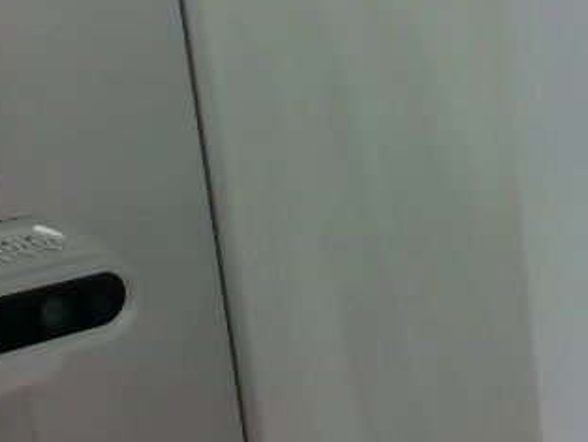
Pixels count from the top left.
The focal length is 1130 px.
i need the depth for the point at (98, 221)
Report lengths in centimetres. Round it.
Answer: 178 cm
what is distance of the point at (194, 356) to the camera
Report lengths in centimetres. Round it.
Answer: 185 cm
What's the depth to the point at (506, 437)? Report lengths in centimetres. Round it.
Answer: 111 cm
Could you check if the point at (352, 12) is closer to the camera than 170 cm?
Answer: yes
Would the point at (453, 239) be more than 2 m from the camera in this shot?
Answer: no
